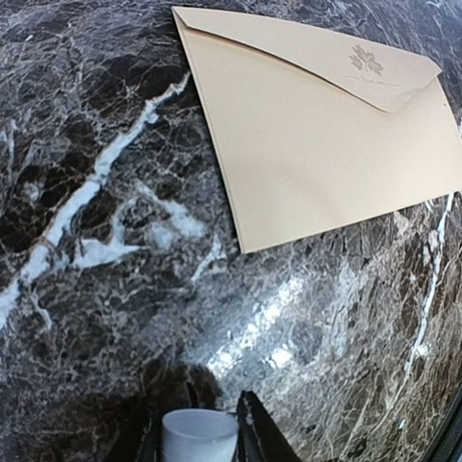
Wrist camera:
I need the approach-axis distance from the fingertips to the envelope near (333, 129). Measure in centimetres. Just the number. 8.2
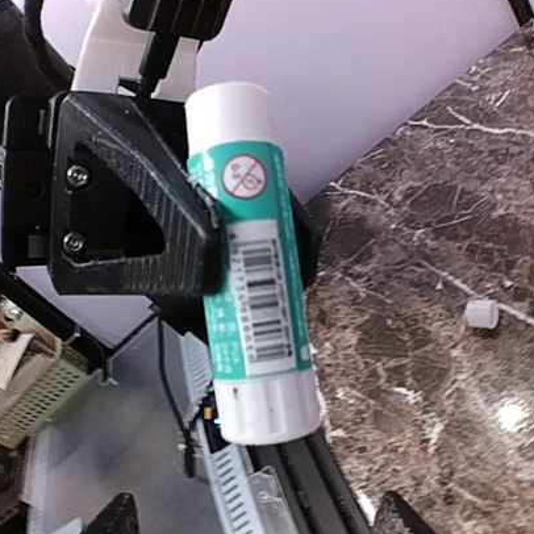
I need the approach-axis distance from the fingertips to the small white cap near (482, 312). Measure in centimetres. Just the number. 24.0
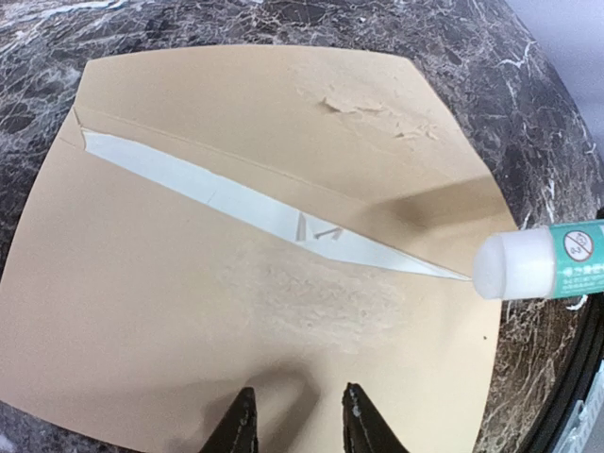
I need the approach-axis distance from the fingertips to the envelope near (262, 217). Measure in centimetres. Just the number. 4.3
